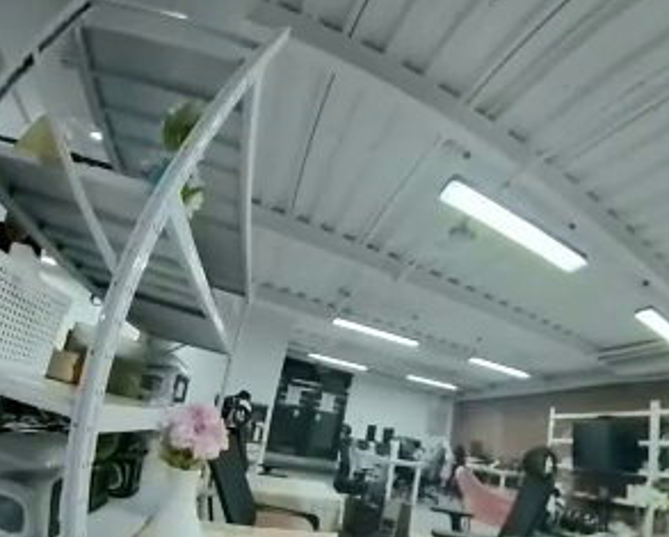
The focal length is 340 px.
### Which of these two is further from the camera: point <631, 69>, point <412, 222>?
Point <412, 222> is deeper.

### how far is point <213, 245> from point <631, 69> in real life
A rough figure will do.
Close to 2.3m.

### For point <213, 245> and point <295, 460>, whose distance to the camera is larger?
Point <295, 460> is the more distant one.

### If I'm looking through this camera, how far away is point <658, 417>? A rough figure will do.
Approximately 2.7m.

